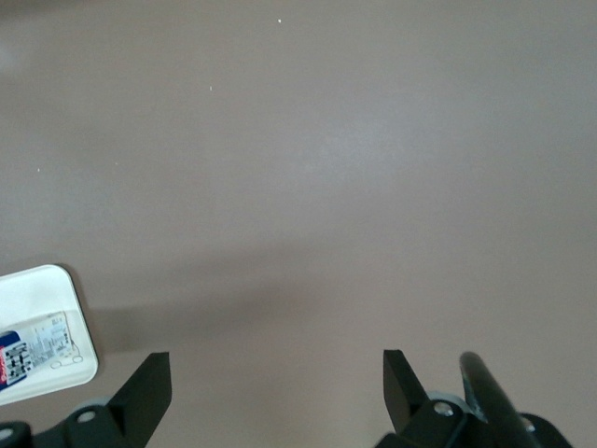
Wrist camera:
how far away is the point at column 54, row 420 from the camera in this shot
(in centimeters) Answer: ~65.5 cm
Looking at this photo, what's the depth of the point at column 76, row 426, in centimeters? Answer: ~9.9 cm
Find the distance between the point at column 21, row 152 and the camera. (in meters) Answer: ~0.606 m
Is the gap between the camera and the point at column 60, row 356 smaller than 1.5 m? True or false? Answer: true
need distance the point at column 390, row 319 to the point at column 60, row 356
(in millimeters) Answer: ~585 mm
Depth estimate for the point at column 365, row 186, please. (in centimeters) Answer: ~60.7 cm
